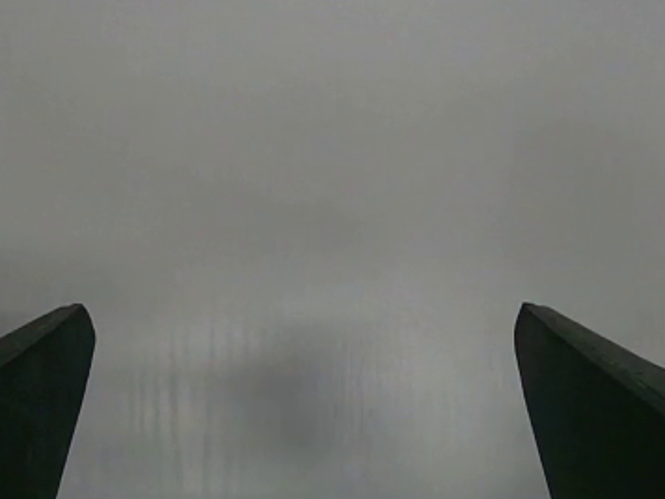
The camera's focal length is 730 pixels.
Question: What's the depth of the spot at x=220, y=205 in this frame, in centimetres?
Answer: approximately 21 cm

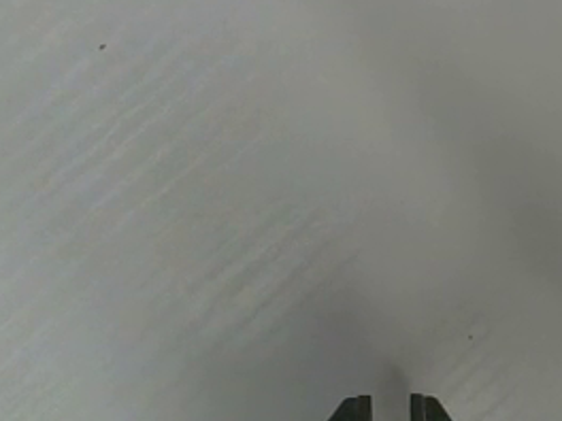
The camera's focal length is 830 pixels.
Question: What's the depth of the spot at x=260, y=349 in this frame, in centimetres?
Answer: approximately 16 cm

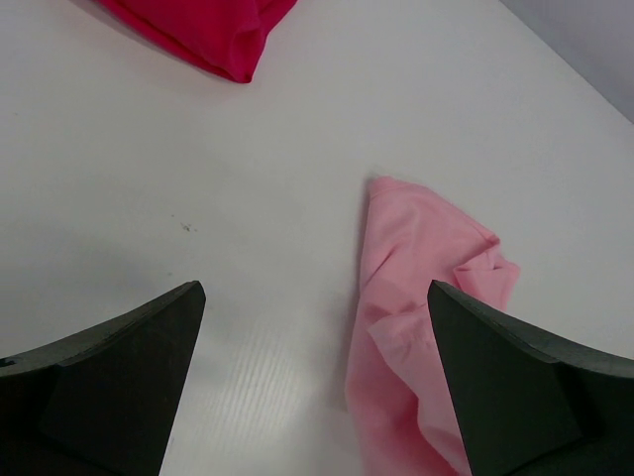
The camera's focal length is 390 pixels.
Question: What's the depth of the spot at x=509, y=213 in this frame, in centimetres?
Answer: approximately 41 cm

